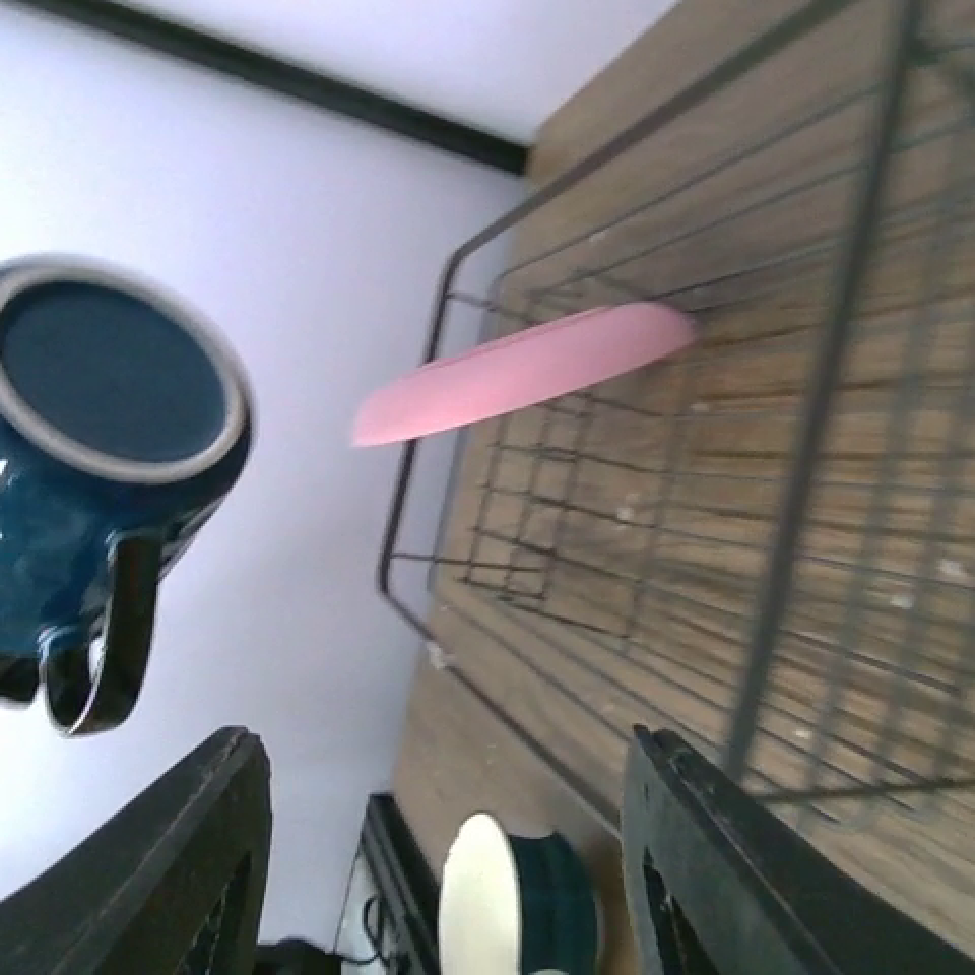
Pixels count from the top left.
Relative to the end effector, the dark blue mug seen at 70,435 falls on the left.
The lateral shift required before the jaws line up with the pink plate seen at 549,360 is 0.05 m right.
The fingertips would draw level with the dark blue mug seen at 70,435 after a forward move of 0.10 m.
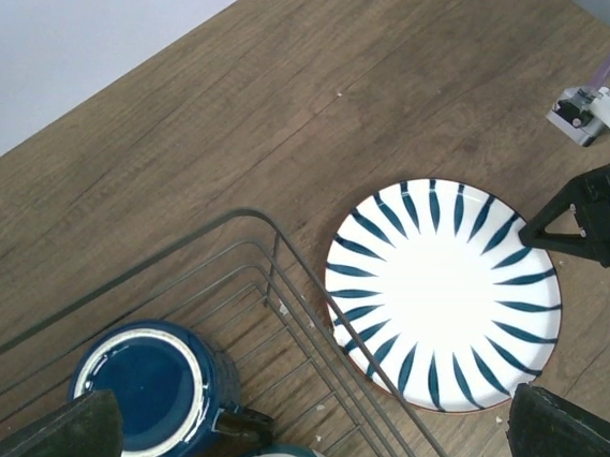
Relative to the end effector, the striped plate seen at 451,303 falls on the right.
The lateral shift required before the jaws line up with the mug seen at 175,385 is 0.08 m left.
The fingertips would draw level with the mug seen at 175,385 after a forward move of 0.11 m.
